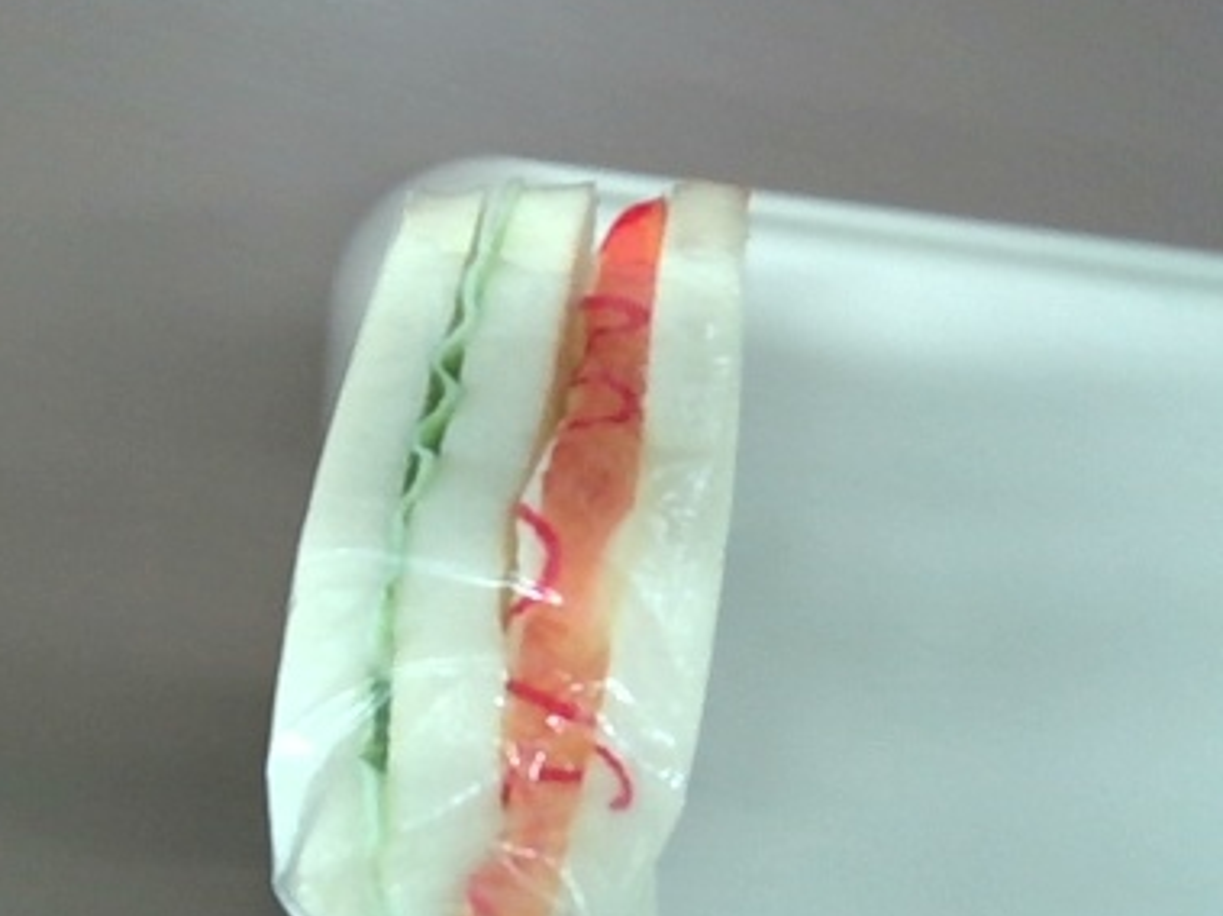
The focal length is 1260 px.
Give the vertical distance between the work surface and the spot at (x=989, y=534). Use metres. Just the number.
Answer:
0.000
